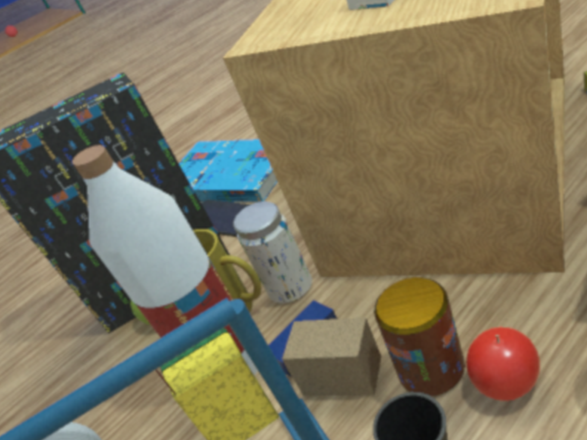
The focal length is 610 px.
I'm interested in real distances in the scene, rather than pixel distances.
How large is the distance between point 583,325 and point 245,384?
36.4cm

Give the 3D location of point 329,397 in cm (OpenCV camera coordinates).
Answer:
(4.0, 19.5, 66.0)

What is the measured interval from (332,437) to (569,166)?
1.636 ft

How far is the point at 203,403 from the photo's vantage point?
1.620 feet

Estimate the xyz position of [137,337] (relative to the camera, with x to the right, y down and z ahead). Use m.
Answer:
(-0.209, 0.159, 0.854)

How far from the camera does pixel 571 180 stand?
793mm

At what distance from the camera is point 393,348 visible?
580 mm

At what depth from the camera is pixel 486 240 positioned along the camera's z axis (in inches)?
26.87

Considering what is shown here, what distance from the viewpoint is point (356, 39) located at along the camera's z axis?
0.573 meters

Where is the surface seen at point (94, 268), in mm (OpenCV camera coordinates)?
(-256, 64, 828)

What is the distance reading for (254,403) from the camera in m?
0.518

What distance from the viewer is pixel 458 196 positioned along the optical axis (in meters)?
0.654

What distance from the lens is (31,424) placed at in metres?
0.434

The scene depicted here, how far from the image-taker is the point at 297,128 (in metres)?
0.665
